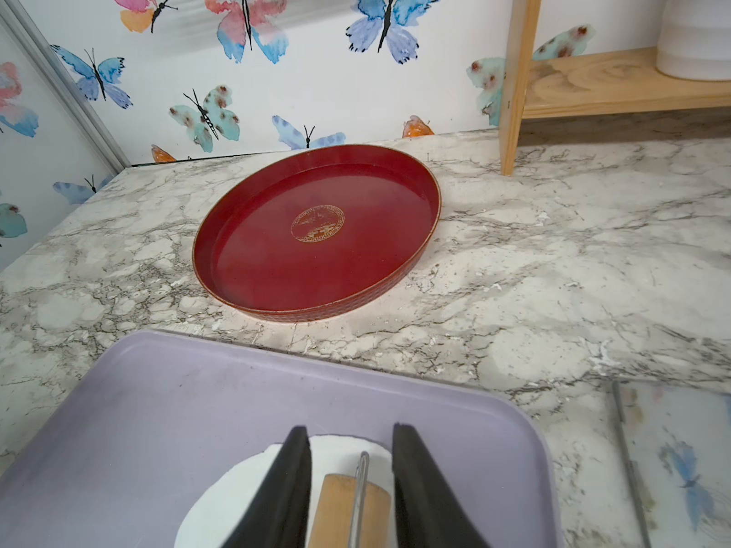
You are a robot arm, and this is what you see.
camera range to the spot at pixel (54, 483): 220 millimeters
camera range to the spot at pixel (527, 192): 374 millimeters
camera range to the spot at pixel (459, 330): 265 millimeters
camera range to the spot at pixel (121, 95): 569 millimeters
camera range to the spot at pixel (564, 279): 285 millimeters
